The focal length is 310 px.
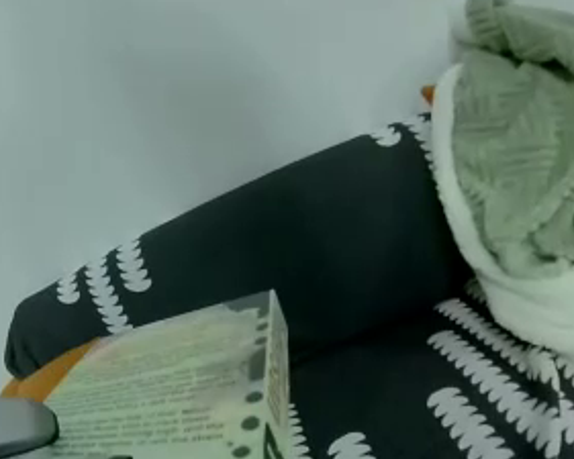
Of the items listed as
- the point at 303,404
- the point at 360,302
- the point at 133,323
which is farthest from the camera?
the point at 360,302

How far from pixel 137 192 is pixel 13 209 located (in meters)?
0.240

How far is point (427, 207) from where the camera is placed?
1.674 ft

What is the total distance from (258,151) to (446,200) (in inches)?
11.47

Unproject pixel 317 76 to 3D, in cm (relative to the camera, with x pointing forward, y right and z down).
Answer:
(52.5, 5.8, -25.4)

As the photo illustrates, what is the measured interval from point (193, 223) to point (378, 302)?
326 millimetres

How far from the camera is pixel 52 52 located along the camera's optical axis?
401 mm

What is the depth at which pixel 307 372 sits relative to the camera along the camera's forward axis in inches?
17.79

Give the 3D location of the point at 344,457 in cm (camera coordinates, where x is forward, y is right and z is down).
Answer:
(28.2, 7.5, 23.8)

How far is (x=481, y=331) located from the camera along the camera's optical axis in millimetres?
425

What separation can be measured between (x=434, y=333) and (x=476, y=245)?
0.472 ft

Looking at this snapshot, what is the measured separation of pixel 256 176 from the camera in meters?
0.528

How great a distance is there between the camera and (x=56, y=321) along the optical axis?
1.342 ft

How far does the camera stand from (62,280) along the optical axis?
43.6 centimetres

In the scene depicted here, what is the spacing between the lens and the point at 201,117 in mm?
490

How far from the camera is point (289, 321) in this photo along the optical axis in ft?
1.579

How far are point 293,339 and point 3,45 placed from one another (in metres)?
0.709

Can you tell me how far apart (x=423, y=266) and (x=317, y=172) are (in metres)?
0.229

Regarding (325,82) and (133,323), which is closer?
(133,323)

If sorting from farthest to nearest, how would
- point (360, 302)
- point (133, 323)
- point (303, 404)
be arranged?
point (360, 302), point (133, 323), point (303, 404)

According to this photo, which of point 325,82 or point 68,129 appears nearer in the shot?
point 68,129

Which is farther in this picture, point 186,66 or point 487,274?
point 186,66

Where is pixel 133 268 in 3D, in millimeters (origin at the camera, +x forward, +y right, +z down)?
(441, -237, 54)
